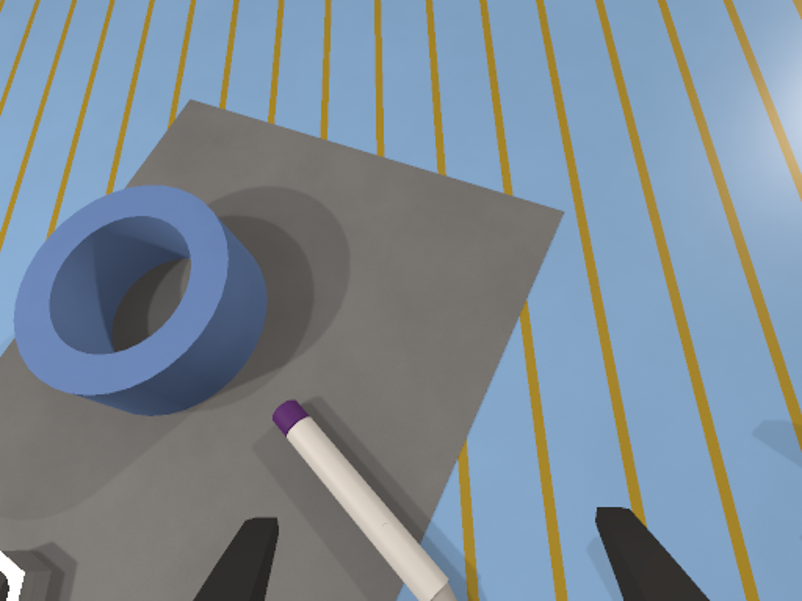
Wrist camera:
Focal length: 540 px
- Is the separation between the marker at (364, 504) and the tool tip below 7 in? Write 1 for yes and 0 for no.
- 1
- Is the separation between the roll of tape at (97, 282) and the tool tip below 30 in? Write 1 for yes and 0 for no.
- 1
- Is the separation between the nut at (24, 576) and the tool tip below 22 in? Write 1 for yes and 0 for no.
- 1
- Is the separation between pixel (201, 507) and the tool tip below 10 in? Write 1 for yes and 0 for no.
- 1
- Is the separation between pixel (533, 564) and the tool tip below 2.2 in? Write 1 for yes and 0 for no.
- 0
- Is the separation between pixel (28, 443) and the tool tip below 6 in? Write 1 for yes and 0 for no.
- 0
